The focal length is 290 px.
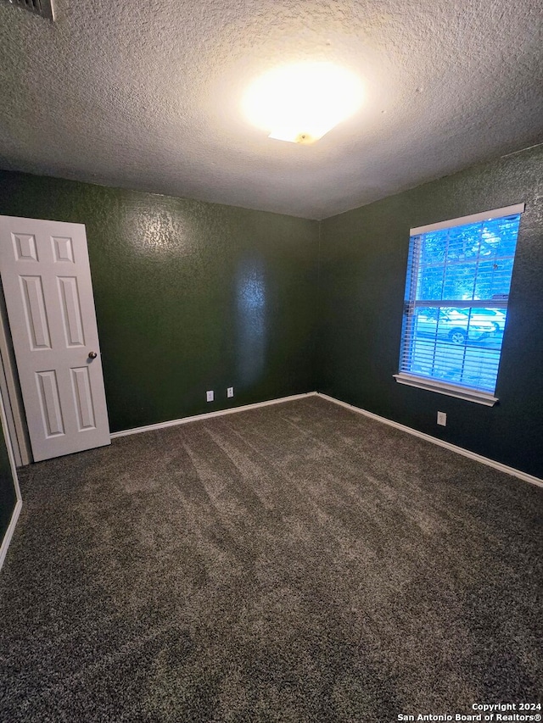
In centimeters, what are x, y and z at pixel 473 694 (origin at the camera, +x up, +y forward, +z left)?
(-115, 100, -69)

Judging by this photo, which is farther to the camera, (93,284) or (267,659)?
(93,284)

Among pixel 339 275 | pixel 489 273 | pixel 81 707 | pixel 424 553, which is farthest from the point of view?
pixel 339 275

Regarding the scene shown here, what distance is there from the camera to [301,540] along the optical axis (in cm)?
167

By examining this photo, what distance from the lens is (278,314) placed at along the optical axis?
3.81 meters

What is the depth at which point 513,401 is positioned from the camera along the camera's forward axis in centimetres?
225

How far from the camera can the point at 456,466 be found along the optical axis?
2.38 metres

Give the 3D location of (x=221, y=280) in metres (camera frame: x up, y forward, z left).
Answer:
(0.93, 3.35, 0.58)

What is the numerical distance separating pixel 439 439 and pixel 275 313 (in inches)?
91.2

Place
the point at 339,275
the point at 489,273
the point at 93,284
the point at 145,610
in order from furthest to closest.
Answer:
the point at 339,275
the point at 93,284
the point at 489,273
the point at 145,610

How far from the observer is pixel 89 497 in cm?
206

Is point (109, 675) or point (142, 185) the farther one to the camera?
point (142, 185)

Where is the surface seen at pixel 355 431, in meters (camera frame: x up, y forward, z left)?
(-0.74, 3.05, -0.88)

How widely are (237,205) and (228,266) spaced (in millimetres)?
687

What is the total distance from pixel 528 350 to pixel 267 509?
2221 mm

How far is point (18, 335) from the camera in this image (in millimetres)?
2352

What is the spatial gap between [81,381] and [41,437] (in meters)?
0.55

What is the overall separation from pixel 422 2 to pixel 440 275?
1.96 m

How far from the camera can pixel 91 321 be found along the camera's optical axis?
2631 mm

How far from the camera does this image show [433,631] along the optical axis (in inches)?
47.0

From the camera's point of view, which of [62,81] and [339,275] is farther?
[339,275]

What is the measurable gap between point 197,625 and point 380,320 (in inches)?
117

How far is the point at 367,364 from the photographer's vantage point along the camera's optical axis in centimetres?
343
